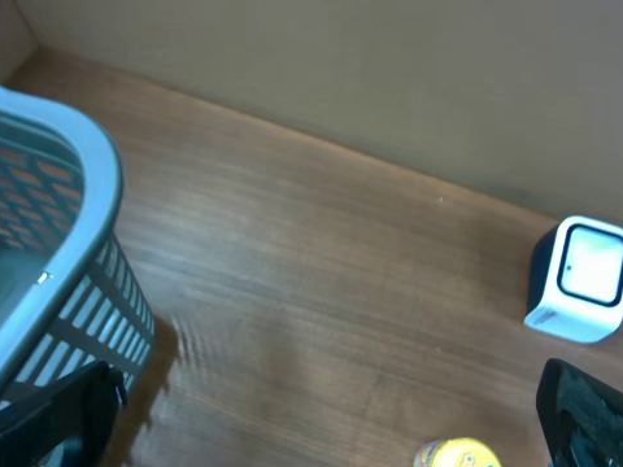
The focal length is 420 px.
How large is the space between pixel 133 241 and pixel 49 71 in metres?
0.338

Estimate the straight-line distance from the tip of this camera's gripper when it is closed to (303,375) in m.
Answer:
0.384

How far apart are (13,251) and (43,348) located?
0.294 metres

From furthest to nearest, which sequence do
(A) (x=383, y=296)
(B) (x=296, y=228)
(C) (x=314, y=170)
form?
(C) (x=314, y=170) > (B) (x=296, y=228) > (A) (x=383, y=296)

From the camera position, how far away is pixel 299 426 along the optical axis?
43.5 cm

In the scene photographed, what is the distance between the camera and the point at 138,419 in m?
0.432

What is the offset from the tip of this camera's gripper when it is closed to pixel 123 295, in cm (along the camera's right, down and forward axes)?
(-14.1, 1.2, 22.1)

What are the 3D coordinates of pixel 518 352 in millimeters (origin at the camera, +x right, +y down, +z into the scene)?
(242, 139, 480)

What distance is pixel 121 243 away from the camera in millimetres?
524

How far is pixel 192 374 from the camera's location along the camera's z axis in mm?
455

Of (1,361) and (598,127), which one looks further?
(598,127)

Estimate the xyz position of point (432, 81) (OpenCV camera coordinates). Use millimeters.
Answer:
(139, -175, 477)

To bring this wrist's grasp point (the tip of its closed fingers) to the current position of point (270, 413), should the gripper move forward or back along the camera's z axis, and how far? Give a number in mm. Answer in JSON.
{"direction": "forward", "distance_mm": 345}

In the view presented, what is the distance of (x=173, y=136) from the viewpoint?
606 millimetres

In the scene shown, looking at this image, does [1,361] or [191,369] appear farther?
[191,369]

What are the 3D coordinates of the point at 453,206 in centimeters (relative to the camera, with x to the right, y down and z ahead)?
(19.5, -3.7, 57.1)

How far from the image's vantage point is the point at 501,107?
1.545 ft

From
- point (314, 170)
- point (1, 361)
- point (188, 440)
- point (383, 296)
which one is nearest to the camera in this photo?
point (1, 361)

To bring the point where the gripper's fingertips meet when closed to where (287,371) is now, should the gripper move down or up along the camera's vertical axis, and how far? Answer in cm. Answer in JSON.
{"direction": "down", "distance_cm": 11.7}

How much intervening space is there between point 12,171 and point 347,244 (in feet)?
1.152

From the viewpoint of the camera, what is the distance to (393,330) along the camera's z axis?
1.598 feet

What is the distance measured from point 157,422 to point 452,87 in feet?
1.578

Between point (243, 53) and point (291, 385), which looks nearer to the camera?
point (291, 385)

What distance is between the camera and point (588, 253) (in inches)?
17.81

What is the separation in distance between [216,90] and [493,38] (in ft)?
1.258

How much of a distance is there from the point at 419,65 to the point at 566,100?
160 millimetres

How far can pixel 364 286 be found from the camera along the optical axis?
1.676ft
